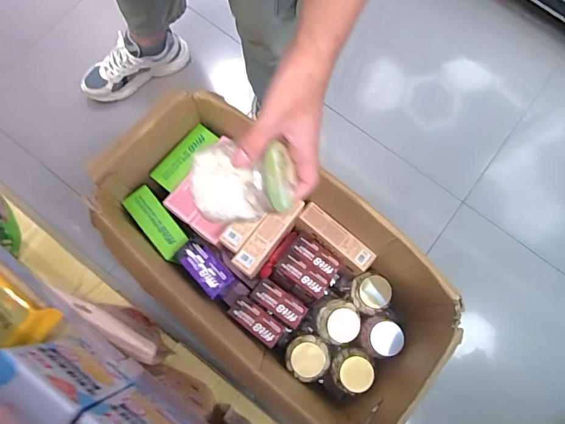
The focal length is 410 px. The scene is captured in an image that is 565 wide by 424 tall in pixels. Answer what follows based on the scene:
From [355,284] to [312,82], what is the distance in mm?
522

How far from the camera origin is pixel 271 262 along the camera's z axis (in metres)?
0.806

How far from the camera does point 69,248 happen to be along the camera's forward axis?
0.925 metres

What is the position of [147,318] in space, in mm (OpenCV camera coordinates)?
(-282, 221, 855)

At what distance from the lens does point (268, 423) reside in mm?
848

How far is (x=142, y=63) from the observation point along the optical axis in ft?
3.402

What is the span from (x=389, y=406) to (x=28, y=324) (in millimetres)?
533

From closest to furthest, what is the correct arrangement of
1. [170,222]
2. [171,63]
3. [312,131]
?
[312,131] < [170,222] < [171,63]

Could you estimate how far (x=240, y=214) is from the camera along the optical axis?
416 mm

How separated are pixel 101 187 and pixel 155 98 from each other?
0.546m

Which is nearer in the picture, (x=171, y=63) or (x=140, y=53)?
(x=140, y=53)

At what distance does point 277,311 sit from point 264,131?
46.3 cm

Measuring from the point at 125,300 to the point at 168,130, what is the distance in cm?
38.8

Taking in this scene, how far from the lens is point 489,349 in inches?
90.34

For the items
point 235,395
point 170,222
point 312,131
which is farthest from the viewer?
point 235,395

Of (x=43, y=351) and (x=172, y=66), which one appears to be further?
(x=172, y=66)

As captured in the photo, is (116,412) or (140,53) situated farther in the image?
(140,53)

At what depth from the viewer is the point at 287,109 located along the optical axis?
376mm

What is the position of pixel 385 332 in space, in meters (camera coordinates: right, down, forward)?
(0.235, 0.277, 0.941)

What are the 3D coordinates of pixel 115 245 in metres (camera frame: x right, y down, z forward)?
(-0.292, 0.058, 0.718)

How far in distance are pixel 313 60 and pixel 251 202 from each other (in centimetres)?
14.7

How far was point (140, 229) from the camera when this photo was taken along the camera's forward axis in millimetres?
749

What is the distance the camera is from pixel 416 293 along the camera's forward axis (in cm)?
71.1
